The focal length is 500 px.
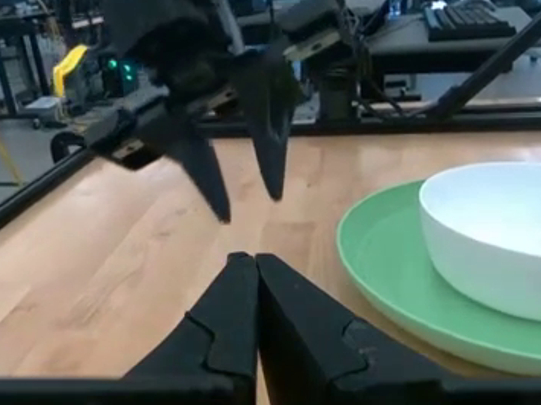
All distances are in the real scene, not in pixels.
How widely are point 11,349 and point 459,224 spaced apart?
0.36m

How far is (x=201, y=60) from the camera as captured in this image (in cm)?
29.4

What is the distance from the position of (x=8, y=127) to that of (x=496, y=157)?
15.166 feet

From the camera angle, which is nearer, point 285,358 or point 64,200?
point 285,358

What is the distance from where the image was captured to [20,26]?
3.91 m

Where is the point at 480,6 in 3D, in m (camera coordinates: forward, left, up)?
(1.287, -0.520, 0.491)

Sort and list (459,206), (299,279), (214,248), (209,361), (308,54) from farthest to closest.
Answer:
(214,248) → (459,206) → (308,54) → (299,279) → (209,361)

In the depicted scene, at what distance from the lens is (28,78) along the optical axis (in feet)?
14.72

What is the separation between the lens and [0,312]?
0.39 metres

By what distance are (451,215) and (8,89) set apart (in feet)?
15.74

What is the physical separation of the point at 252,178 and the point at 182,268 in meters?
0.21

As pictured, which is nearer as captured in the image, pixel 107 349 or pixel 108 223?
pixel 107 349

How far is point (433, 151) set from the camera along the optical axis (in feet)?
2.22

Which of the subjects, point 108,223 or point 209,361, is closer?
point 209,361

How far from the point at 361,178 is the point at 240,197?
0.15 metres

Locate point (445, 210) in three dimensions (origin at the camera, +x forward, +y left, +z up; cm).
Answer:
(41.2, -13.8, -0.6)

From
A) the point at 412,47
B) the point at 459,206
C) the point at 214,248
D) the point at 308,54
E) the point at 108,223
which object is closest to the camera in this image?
the point at 308,54

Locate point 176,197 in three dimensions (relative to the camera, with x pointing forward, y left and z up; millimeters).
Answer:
(587, 115, 7)

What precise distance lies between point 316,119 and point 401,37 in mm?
509

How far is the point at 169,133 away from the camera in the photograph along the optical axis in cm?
30.4

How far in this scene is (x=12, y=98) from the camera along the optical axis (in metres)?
4.36

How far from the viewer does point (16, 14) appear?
154.69 inches

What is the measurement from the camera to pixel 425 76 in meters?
1.08
